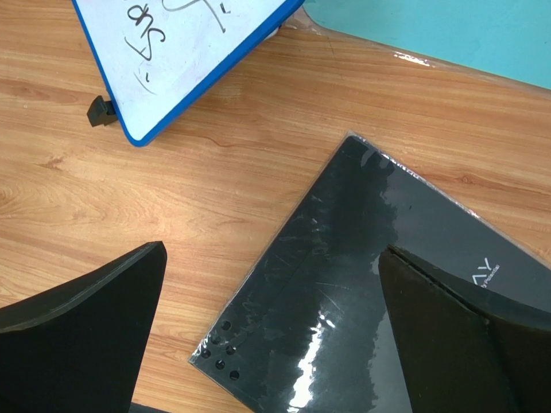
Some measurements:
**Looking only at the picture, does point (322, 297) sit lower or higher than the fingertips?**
lower

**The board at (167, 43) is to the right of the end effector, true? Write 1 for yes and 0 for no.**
0

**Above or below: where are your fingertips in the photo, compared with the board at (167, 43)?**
below

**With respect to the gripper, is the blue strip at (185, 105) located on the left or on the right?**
left

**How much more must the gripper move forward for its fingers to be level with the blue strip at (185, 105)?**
around 125 mm

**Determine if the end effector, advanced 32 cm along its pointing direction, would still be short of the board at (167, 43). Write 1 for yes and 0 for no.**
0

